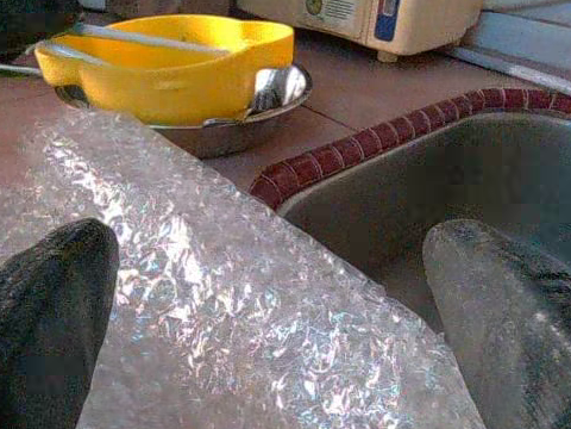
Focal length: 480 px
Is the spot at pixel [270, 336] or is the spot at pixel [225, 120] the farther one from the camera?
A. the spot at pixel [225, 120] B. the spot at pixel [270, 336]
A
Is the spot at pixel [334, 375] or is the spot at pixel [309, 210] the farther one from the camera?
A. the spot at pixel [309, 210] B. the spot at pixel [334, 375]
A
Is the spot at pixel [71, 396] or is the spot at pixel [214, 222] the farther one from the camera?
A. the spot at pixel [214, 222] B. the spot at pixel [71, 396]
A
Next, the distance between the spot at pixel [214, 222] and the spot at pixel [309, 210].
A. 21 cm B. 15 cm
B
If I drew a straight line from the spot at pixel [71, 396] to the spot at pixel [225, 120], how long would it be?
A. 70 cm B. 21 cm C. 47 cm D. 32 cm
B
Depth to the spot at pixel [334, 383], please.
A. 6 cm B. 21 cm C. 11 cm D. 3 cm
C
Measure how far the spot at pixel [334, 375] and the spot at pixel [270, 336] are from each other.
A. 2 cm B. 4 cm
A
